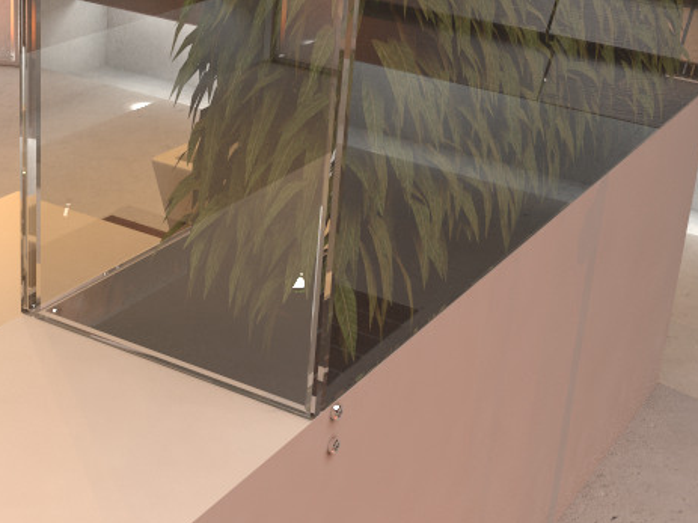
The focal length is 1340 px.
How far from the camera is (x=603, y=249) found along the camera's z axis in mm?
2023

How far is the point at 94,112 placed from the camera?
1247 mm

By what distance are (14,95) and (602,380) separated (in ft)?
7.68

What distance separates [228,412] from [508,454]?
70 cm

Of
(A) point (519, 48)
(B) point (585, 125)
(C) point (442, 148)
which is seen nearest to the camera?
(C) point (442, 148)

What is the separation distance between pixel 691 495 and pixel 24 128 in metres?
1.44

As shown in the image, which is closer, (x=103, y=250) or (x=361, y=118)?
(x=361, y=118)

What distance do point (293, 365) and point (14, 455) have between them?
0.85ft

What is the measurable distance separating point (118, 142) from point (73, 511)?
351 mm

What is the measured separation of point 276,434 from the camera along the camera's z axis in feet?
4.00

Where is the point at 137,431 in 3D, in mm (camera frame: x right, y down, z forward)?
(-189, 152, 1204)

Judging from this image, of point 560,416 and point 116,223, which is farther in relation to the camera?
point 560,416

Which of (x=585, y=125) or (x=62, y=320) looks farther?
(x=585, y=125)

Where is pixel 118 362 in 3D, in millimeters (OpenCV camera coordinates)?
(-227, 99, 1314)

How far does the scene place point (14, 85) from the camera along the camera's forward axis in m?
4.05

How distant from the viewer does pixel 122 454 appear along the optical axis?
117 centimetres

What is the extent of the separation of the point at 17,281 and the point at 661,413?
132 cm

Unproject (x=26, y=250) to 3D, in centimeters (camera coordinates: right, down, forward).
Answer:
(-33, -1, 135)

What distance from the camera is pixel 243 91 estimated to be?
116 centimetres

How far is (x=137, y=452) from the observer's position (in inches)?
46.2

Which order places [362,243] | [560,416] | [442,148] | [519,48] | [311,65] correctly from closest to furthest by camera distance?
1. [311,65]
2. [362,243]
3. [442,148]
4. [519,48]
5. [560,416]

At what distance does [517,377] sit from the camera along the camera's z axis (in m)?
1.80

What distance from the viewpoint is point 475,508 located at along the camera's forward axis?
1.78 m
